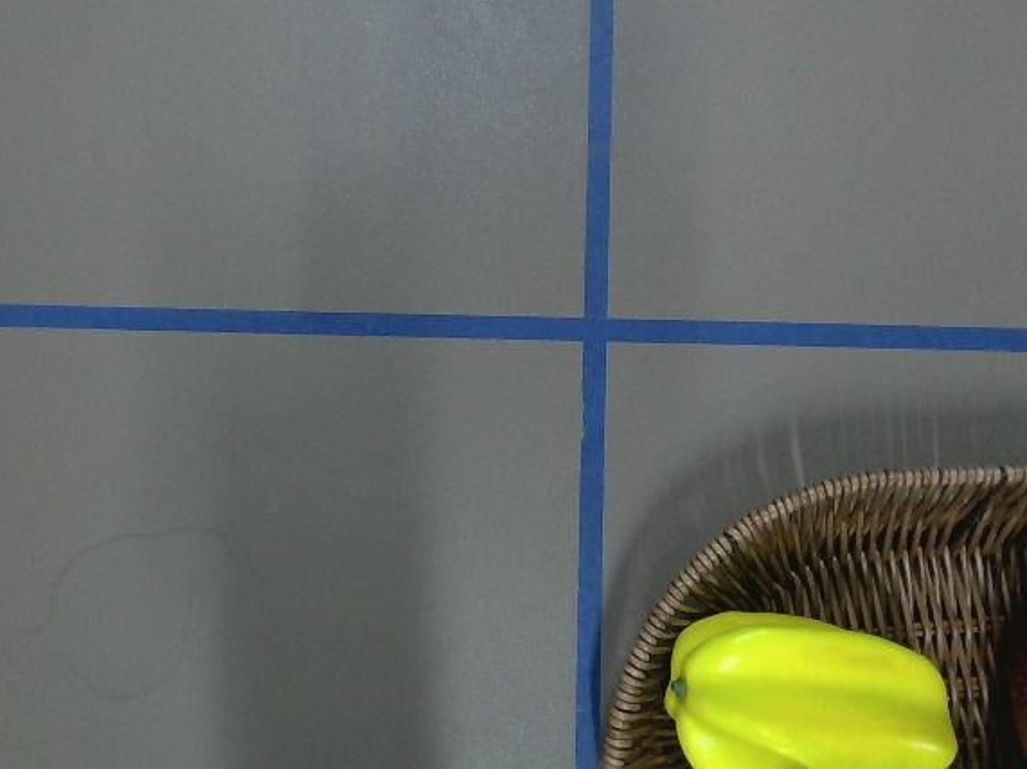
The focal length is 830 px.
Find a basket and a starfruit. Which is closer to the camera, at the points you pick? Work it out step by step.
Basket: at (909, 557), depth ≈ 33.6 cm
Starfruit: at (772, 689), depth ≈ 29.7 cm
Compare the depths: 29.7 < 33.6
Closer: starfruit
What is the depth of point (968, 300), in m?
0.353
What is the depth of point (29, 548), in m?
0.360
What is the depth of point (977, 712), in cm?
33.4
